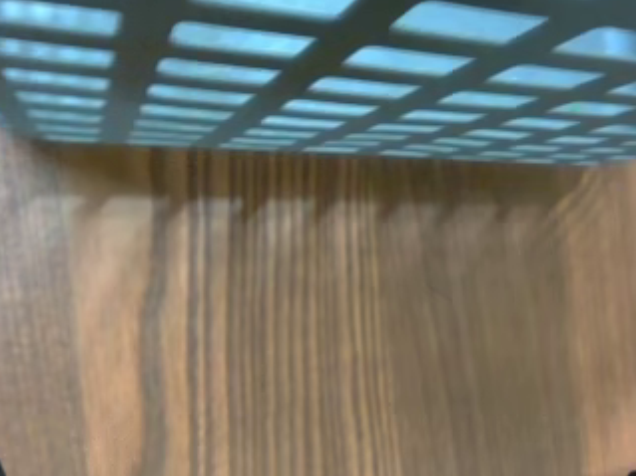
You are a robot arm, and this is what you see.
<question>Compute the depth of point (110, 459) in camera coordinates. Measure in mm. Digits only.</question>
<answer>287</answer>
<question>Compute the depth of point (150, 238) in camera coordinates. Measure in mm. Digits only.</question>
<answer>304</answer>
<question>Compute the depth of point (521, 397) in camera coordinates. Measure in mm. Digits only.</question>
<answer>363</answer>
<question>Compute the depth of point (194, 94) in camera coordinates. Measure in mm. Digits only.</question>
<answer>178</answer>
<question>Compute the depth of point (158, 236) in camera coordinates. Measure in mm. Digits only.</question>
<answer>306</answer>
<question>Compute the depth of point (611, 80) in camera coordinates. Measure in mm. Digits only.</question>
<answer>166</answer>
